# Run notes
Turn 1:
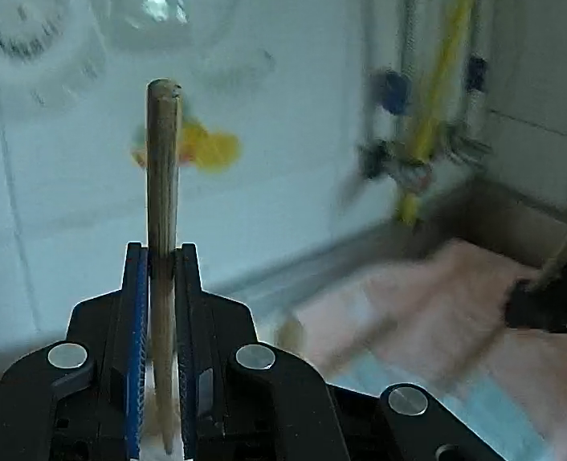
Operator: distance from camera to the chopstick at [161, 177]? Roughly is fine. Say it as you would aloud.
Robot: one hundred eight millimetres
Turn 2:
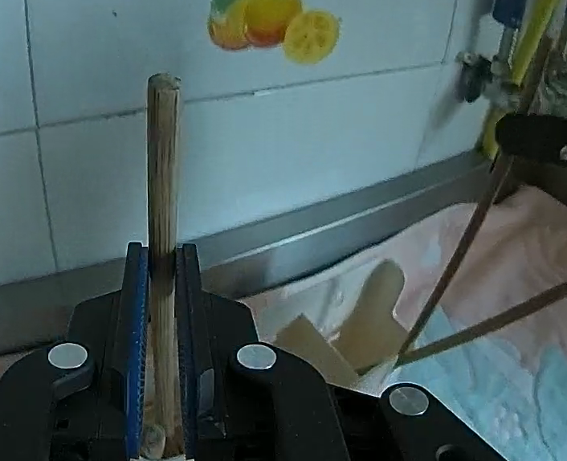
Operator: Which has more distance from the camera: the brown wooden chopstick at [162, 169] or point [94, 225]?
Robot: point [94, 225]
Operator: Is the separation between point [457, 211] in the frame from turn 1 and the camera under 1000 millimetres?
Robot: yes
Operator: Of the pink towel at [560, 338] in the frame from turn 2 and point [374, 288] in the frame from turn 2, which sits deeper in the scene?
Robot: the pink towel at [560, 338] in the frame from turn 2
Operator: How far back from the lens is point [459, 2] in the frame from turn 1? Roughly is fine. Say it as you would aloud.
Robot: four hundred fifty-nine millimetres
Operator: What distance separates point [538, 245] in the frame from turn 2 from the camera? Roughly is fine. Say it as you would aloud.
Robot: five hundred fifty-one millimetres
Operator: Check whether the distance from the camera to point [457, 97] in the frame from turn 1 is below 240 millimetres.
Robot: no
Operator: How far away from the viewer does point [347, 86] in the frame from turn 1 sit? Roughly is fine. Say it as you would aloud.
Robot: four hundred eighty-four millimetres
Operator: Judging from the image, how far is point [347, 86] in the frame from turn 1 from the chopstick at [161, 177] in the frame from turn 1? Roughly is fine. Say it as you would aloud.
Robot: four hundred nine millimetres
